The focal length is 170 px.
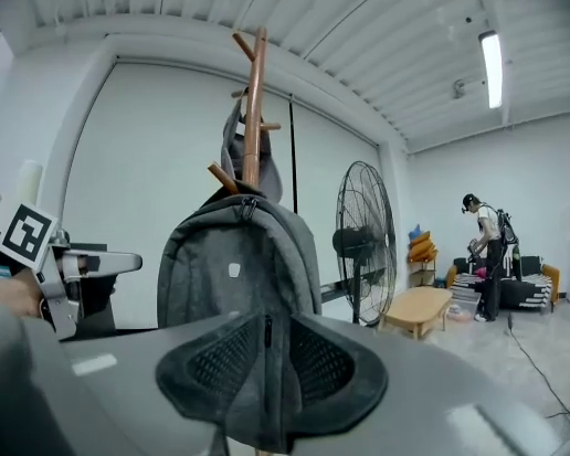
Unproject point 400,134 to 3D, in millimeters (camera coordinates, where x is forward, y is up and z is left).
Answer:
(2521, 1722, -2131)

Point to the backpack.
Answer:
(242, 263)

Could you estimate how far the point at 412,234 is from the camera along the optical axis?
7.839 ft

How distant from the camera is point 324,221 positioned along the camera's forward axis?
5.332 ft

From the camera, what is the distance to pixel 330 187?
172.2 cm

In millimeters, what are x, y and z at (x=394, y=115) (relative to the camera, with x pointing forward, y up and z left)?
(2066, 1745, -1719)

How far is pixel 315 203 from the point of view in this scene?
1584 mm

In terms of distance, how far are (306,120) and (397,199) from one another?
174.4 centimetres

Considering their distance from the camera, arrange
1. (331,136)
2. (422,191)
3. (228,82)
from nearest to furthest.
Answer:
(228,82)
(331,136)
(422,191)

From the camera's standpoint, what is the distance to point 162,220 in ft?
3.032

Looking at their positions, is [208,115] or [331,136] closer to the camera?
[208,115]

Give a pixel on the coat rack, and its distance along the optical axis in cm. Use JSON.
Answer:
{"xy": [254, 108], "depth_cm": 31.9}

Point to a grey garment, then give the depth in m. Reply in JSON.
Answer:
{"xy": [238, 152], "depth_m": 0.338}

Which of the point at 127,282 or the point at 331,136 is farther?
the point at 331,136

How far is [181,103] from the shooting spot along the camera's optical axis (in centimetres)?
99.8

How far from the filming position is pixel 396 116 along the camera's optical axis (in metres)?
2.094

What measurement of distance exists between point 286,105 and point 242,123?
157.9 centimetres

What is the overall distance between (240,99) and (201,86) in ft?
4.336

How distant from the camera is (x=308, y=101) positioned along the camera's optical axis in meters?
1.632

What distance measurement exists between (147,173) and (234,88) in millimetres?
1087
